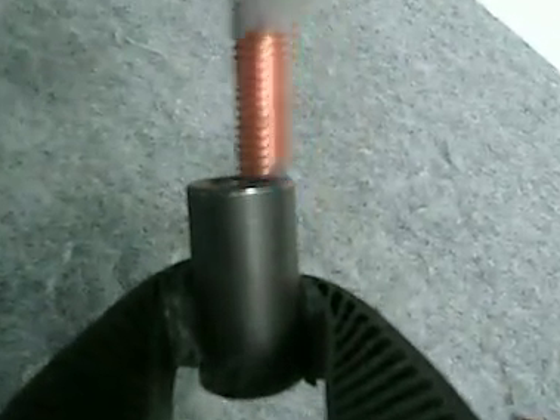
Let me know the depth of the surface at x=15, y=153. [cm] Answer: 22.6 centimetres.
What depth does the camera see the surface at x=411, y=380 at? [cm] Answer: 9.4 centimetres.
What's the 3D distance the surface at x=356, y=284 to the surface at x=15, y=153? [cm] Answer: 13.1 centimetres.
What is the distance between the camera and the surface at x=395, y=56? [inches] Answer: 14.3 inches.
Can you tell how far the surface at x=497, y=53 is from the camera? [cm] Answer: 41.4 centimetres.
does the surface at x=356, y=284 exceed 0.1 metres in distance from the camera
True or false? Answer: True.
